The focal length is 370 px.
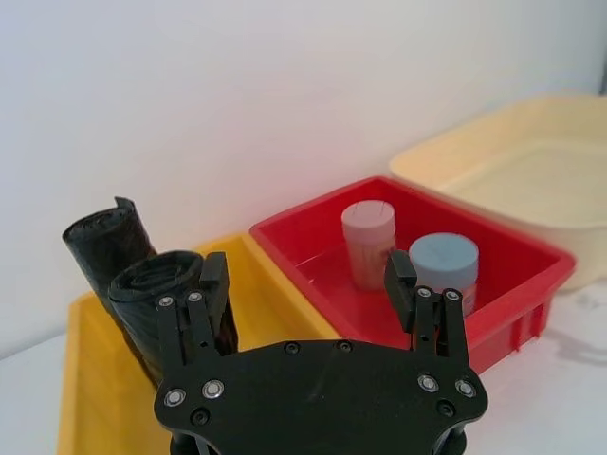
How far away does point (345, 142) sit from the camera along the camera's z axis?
0.51 m

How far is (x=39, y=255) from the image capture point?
0.37 meters

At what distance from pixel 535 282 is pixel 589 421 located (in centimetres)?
9.4

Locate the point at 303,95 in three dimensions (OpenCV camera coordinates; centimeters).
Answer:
(0.1, -16.2, 45.1)

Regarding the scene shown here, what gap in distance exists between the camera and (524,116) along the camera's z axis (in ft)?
1.88

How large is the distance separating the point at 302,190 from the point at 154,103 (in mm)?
208

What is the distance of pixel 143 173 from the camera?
388 mm

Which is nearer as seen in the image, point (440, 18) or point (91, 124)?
point (91, 124)

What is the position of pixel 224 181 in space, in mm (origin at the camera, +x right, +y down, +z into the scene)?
(-92, -56, 437)

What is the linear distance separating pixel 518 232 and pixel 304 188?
0.27 m

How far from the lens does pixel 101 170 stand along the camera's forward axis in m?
0.37

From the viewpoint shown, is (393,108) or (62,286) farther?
(393,108)

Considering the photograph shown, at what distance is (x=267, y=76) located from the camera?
42.1cm

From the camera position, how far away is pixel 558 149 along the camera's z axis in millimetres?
580

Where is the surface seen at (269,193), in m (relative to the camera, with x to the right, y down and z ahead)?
(-0.041, -0.045, 0.474)

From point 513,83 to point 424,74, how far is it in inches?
8.24

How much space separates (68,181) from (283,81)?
250 mm

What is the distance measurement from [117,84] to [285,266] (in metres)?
0.24

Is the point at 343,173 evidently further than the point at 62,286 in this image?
Yes

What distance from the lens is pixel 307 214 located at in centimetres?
43.3

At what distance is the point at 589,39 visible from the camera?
2.130 feet
